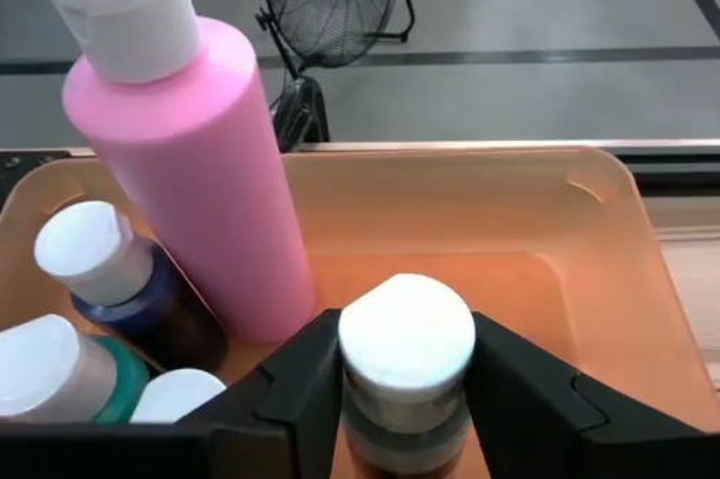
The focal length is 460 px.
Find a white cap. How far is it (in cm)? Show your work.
Position in the image: (92, 254)
Endpoints: (53, 216), (138, 292)
Span in pixels = sqrt((138 - 53)**2 + (292 - 216)**2) = 114 px
True span ~ 3.3 cm
Distance from the camera = focal length * true span / span in pixels = 460 * 3.3 / 114 = 13.3 cm
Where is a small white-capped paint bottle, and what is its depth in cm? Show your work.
Position in the image: (405, 326)
Endpoints: (344, 389), (461, 389)
Span in pixels = 461 - 344 = 117 px
True span ~ 2.4 cm
Distance from the camera = focal length * true span / span in pixels = 460 * 2.4 / 117 = 9.4 cm
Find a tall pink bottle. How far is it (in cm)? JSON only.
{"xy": [164, 97], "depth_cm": 10.4}
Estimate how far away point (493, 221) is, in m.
0.23
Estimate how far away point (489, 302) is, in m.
0.23
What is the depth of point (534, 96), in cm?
155.3
